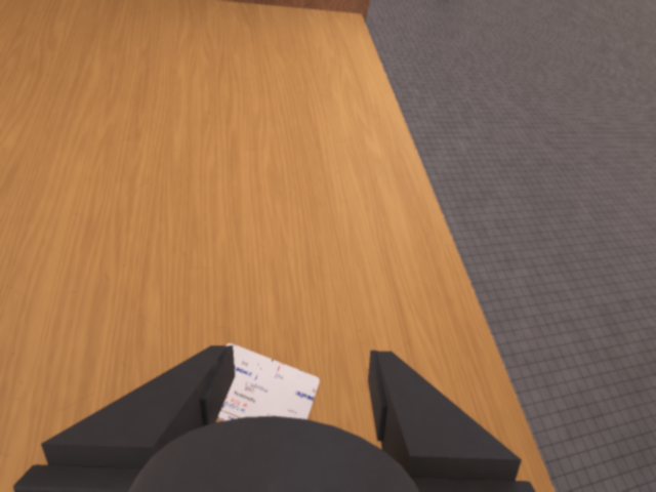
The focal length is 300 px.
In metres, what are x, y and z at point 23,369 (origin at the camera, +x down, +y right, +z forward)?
(0.094, -0.233, 0.231)

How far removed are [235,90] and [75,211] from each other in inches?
9.67

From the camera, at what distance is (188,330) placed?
0.862 ft

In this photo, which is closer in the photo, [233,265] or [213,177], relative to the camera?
[233,265]

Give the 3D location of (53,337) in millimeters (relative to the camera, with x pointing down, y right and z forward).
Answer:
(74, -221, 244)

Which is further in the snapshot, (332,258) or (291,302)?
(332,258)

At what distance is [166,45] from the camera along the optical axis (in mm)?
434

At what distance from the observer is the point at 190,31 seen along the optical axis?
45.9 cm

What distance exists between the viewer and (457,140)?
1.384 metres

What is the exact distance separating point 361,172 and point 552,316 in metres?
1.032

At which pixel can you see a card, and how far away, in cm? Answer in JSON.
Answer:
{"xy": [268, 388], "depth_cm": 25.1}

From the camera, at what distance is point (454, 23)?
6.296 feet

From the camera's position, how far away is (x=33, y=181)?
0.304m

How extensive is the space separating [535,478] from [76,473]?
1.070ft

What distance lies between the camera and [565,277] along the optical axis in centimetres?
112.0

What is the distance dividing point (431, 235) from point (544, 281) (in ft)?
3.304

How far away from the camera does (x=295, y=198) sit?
346mm

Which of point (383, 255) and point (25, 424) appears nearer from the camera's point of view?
point (25, 424)
